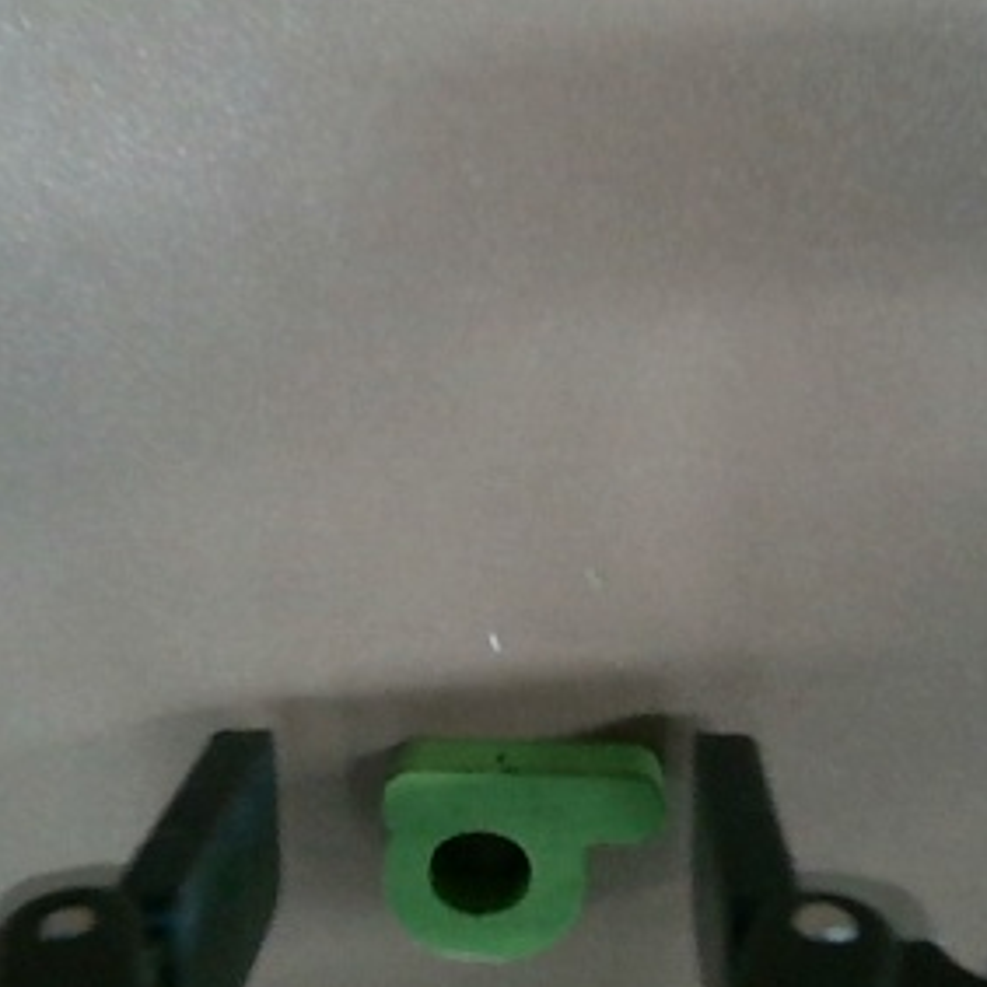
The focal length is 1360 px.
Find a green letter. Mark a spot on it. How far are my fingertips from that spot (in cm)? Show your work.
Where the fingertips would meet: pixel (479, 853), depth ≈ 16.4 cm
Green letter: pixel (512, 827), depth ≈ 15.5 cm
Forward = object depth − fingertip depth = 15.5 − 16.4 = -0.9 cm
Right of the fingertips ≈ 0.4 cm
Down from the fingertips ≈ -0.6 cm
Total distance = √(forward² + right² + down²) = √((-0.9)² + 0.4² + (-0.6)²) = 1.2 cm
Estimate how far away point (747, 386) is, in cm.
15.5
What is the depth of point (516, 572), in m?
0.159
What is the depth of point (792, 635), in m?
0.159
